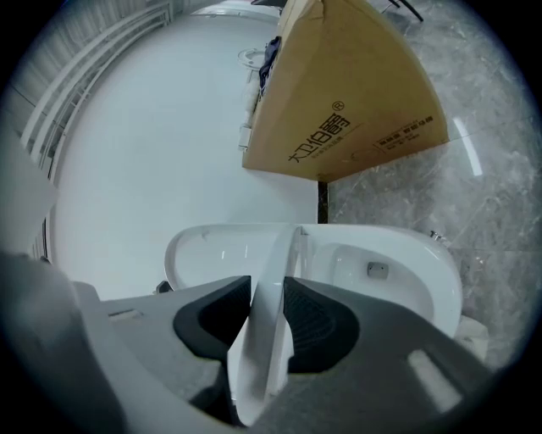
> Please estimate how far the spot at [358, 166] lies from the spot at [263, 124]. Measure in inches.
approx. 21 inches
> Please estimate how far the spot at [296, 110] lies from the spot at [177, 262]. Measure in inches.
approx. 28 inches
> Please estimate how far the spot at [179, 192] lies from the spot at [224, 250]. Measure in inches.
approx. 18 inches
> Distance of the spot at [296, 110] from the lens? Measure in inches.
approx. 12 inches
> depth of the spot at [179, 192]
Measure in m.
approx. 0.65 meters
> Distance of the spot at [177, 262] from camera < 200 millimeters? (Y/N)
N
